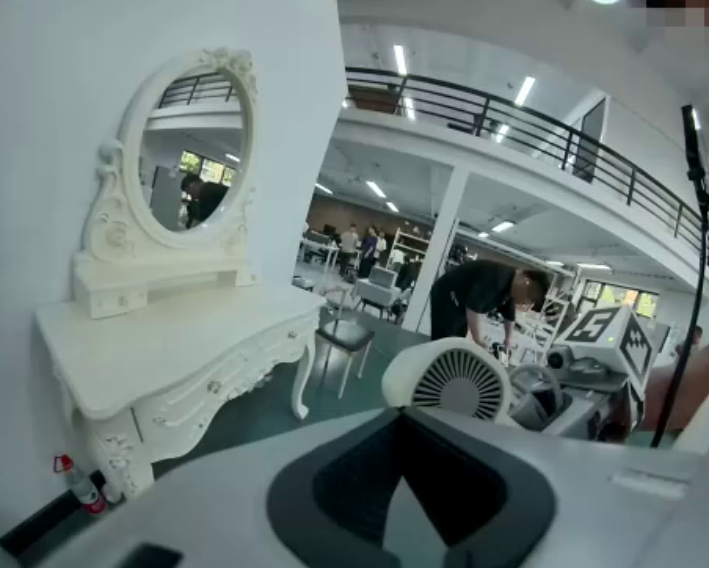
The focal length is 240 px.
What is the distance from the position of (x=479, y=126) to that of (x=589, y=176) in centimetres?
186.0

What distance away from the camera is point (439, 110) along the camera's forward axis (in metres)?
3.13

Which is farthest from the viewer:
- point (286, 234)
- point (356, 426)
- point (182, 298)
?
point (286, 234)

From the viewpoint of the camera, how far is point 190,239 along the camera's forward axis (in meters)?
0.85

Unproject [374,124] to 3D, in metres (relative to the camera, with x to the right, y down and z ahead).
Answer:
(0.236, -2.462, 3.289)

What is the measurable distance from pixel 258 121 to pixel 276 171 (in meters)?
0.32

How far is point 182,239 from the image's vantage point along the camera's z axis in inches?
32.08

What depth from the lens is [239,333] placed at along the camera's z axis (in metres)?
0.70

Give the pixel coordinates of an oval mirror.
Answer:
(190, 149)

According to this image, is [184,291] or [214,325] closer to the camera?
[214,325]

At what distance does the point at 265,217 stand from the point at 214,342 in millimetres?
781

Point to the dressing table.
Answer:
(151,345)

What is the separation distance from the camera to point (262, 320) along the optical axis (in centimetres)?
82.2

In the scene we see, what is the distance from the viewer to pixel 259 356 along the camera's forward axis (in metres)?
0.78

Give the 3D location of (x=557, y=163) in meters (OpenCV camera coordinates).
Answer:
(3.035, -1.933, 2.635)

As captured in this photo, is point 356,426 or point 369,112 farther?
point 369,112

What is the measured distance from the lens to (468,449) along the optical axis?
0.197ft

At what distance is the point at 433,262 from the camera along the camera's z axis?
2.94 m

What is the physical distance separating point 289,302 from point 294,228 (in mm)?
617
